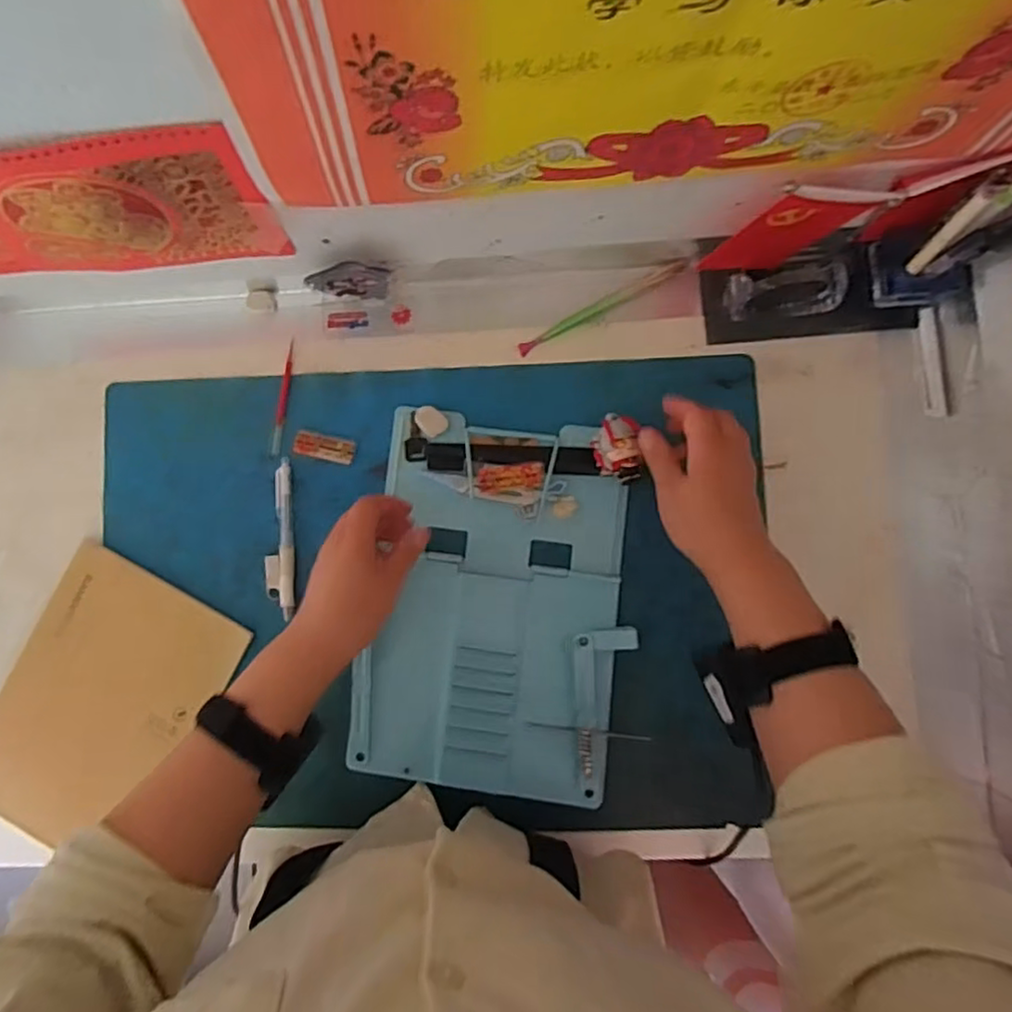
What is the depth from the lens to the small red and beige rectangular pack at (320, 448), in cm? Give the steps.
Opposite edges: (293, 441), (355, 454)
Actual size parallel to the image plane ≈ 5.6 cm
Size in pixels = sqrt((355 - 293)^2 + (454 - 441)^2) = 63 px
Focal length ≈ 660 px
Depth = focal length * actual size / size in pixels = 660 * 5.6 / 63 = 58.7 cm
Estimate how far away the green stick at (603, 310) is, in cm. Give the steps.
Opposite edges: (518, 353), (696, 257)
Actual size parallel to the image plane ≈ 17.4 cm
Size in pixels = sqrt((696 - 518)^2 + (353 - 257)^2) = 202 px
Depth = focal length * actual size / size in pixels = 660 * 17.4 / 202 = 56.9 cm
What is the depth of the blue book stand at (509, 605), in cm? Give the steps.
Opposite edges: (568, 424), (506, 796)
Actual size parallel to the image plane ≈ 31.3 cm
Size in pixels = sqrt((568 - 506)^2 + (796 - 424)^2) = 377 px
Depth = focal length * actual size / size in pixels = 660 * 31.3 / 377 = 54.8 cm
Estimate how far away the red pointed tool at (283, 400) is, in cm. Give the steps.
Opposite edges: (290, 343), (275, 459)
Actual size parallel to the image plane ≈ 10.4 cm
Size in pixels = sqrt((290 - 275)^2 + (459 - 343)^2) = 117 px
Depth = focal length * actual size / size in pixels = 660 * 10.4 / 117 = 58.7 cm
